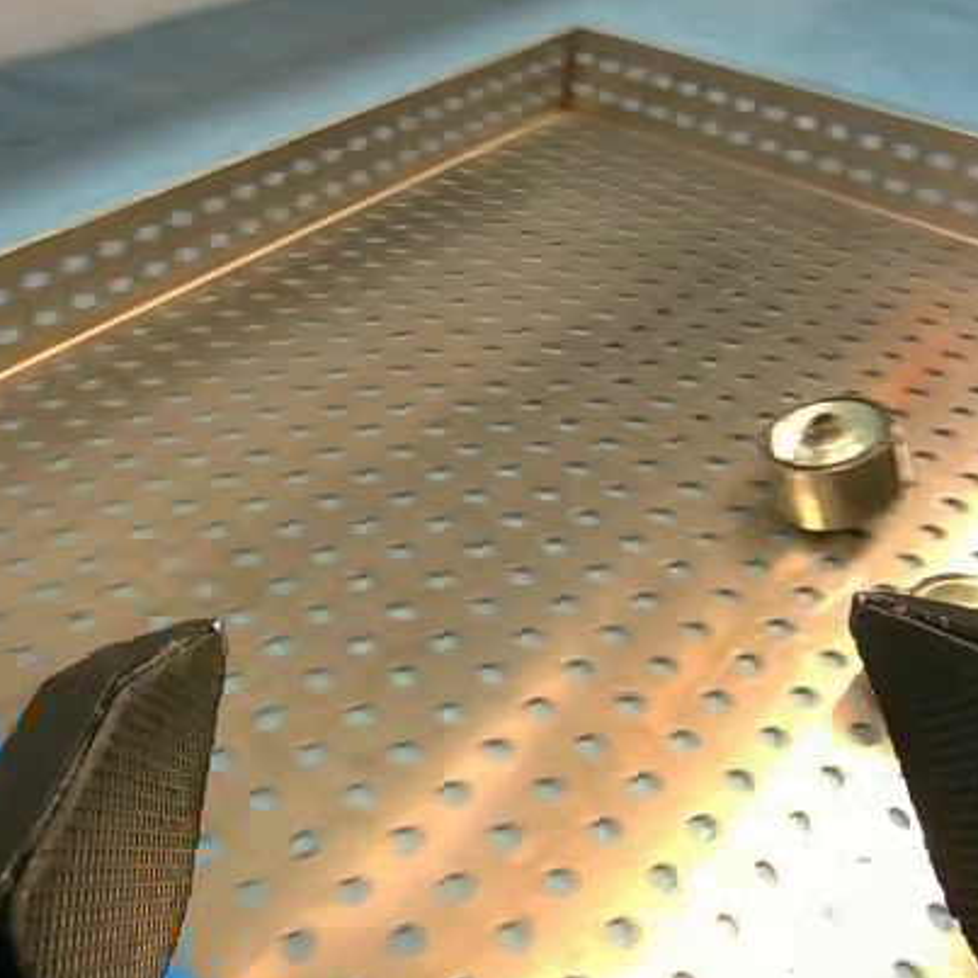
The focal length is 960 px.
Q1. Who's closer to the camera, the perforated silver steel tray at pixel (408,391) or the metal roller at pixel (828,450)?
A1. the metal roller

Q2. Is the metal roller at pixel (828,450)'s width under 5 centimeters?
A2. yes

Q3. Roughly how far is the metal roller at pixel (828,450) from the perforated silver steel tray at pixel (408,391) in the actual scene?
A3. 135 millimeters

